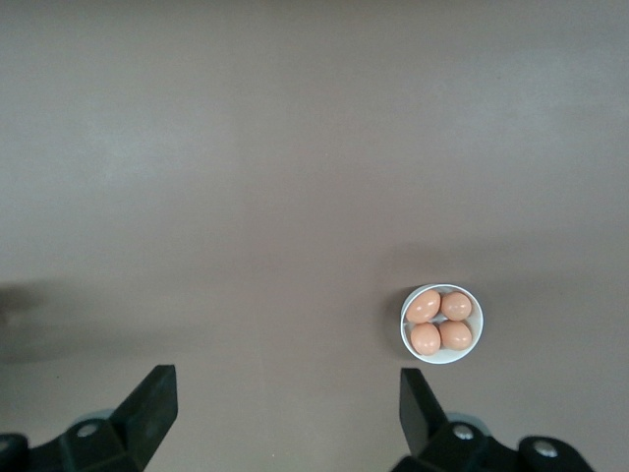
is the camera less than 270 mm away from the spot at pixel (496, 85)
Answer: No.
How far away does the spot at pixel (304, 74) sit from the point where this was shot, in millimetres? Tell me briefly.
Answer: The z-distance from the camera to the spot at pixel (304, 74) is 525 mm.
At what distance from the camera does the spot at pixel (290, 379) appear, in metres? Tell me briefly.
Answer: Along the camera's viewing axis, the spot at pixel (290, 379) is 0.593 m out.
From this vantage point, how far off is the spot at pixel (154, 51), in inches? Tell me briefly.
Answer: The spot at pixel (154, 51) sits 20.3 in from the camera.
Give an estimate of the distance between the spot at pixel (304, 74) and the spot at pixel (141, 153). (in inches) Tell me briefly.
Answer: Straight-line distance, the spot at pixel (304, 74) to the spot at pixel (141, 153): 10.1 in.
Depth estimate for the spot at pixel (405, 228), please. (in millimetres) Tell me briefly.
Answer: The depth of the spot at pixel (405, 228) is 560 mm.
